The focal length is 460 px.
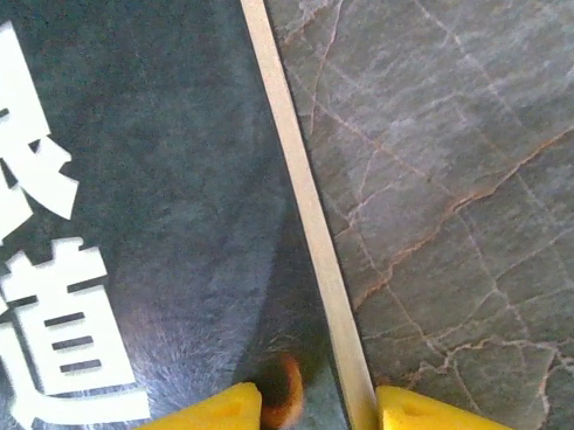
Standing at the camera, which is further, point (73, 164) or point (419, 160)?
point (73, 164)

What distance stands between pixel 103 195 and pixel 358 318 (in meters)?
0.061

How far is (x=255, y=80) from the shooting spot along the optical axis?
8.8 cm

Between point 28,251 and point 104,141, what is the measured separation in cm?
3.5

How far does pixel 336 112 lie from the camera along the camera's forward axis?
0.293 feet

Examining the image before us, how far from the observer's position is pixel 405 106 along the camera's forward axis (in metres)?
0.083

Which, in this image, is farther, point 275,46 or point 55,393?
point 55,393

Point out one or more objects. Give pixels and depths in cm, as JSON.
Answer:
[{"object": "wolf-cover book", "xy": [122, 136], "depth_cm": 9.9}, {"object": "grey marbled table", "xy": [509, 194], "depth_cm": 7.7}]

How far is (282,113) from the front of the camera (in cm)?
8.9

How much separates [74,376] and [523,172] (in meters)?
0.108

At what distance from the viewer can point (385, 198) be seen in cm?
8.7

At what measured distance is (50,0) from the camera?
4.11 inches

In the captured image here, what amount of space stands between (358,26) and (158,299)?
0.068 metres

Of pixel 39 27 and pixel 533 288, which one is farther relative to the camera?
pixel 39 27

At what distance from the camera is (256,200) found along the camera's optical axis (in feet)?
0.293

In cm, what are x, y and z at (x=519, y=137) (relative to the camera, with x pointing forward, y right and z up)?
(7.5, 4.0, 1.3)

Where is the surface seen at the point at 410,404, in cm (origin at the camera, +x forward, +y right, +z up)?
(7.8, 2.2, -3.4)

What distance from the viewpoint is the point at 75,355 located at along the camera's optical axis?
4.33 inches
